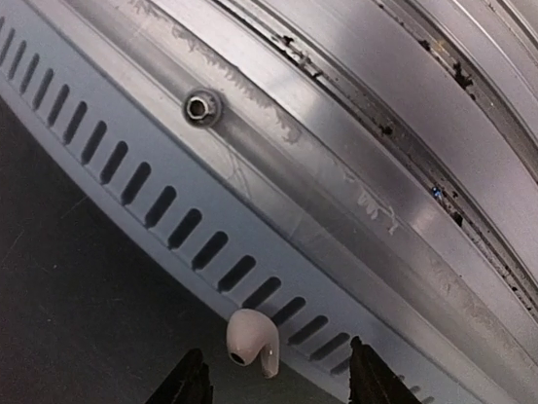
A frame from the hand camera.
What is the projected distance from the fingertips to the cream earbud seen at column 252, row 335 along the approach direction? ~0.4 in
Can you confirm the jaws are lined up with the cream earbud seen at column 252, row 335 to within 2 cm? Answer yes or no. yes
